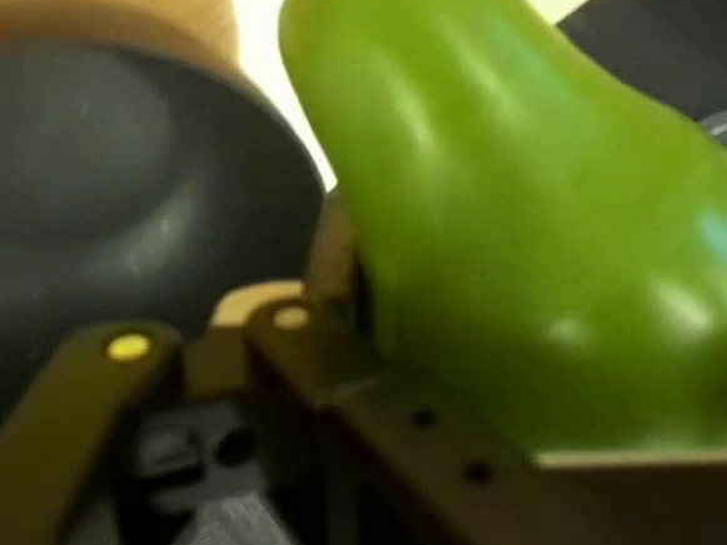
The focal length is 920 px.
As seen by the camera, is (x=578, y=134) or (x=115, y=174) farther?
(x=115, y=174)

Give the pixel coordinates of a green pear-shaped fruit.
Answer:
[532,178]

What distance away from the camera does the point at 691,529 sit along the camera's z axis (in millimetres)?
83

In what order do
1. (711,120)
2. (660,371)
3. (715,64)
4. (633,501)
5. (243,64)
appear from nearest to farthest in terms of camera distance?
(633,501)
(660,371)
(243,64)
(711,120)
(715,64)

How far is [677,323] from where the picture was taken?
0.118m

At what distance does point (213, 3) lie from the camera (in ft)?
1.001

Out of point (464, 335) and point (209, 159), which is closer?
point (464, 335)

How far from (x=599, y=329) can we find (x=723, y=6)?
1476mm

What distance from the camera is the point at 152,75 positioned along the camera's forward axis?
314mm

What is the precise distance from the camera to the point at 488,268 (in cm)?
12.2

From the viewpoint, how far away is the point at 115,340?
0.376 feet

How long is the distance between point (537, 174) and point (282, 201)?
0.699 feet

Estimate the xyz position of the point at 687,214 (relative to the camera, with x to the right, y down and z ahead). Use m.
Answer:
(0.044, -0.008, 0.121)

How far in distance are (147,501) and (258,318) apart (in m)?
0.025

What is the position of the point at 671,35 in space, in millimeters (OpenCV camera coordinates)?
(454, -350, 1309)

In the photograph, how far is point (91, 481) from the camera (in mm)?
94

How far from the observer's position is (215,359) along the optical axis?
0.116 metres

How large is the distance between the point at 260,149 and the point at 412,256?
20.5 centimetres
